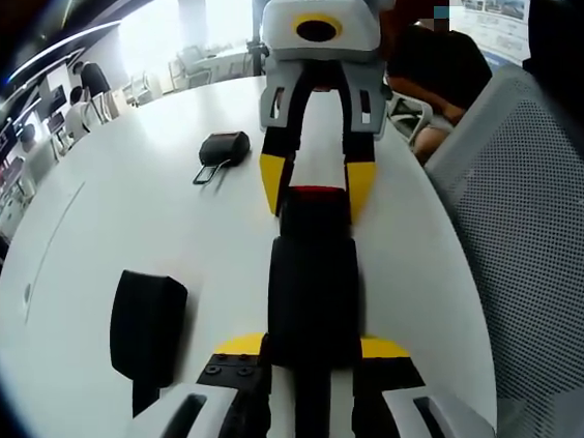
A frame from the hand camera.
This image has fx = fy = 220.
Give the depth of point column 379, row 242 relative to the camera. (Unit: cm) Point column 379, row 242 sits about 15.9 cm away.
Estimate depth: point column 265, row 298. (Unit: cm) 13.6 cm or so.
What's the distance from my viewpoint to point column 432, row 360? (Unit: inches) 3.8 in from the camera.
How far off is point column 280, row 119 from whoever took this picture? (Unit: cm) Around 15.8 cm.
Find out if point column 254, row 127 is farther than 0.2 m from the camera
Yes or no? yes
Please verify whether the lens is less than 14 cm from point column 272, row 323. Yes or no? yes
